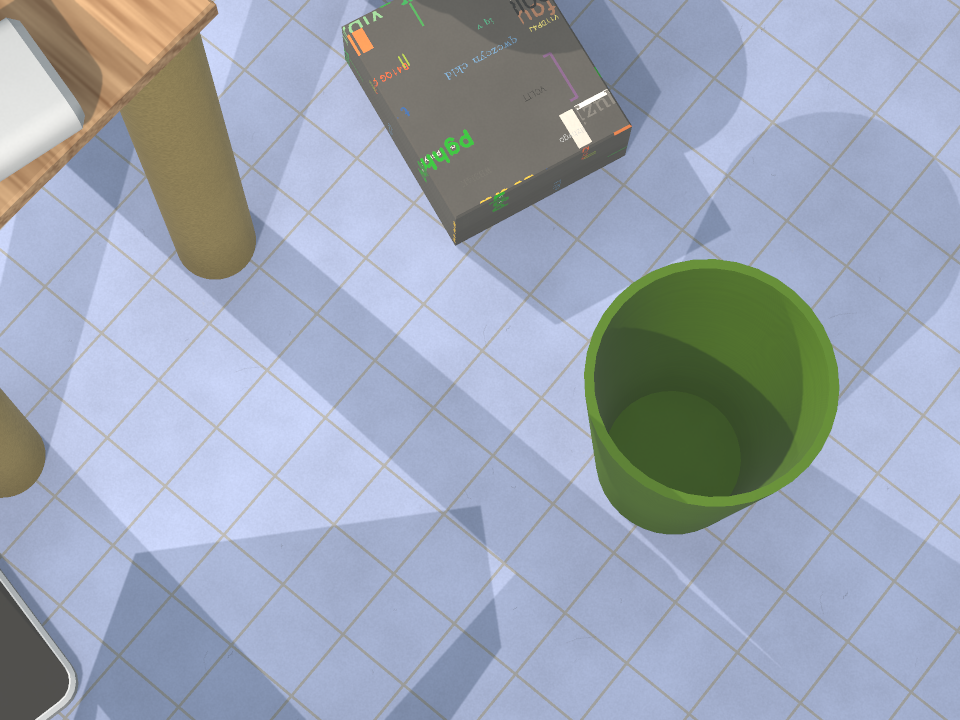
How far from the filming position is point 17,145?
0.522 meters

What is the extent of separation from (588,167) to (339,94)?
0.098 meters

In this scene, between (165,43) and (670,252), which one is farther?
(670,252)

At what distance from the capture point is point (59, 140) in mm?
530

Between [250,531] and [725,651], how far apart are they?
0.171 m

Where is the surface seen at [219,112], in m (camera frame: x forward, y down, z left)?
(0.627, -0.076, 0.079)

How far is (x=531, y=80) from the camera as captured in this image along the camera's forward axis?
0.735 meters

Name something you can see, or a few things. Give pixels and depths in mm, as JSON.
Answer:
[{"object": "cup", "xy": [706, 393], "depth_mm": 728}]

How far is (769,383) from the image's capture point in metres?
0.680

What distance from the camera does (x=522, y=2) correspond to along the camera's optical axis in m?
0.742

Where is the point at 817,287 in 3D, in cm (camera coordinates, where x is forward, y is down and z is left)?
(74.9, -2.6, -12.3)

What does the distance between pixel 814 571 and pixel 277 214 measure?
23.2 centimetres

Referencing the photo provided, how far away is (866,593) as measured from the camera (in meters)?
0.720

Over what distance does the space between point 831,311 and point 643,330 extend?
11.0 cm

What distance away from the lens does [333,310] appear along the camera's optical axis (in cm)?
74.4

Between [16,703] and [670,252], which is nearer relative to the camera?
[16,703]

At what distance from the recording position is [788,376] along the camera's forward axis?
0.662 meters

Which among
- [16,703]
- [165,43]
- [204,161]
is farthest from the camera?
[16,703]
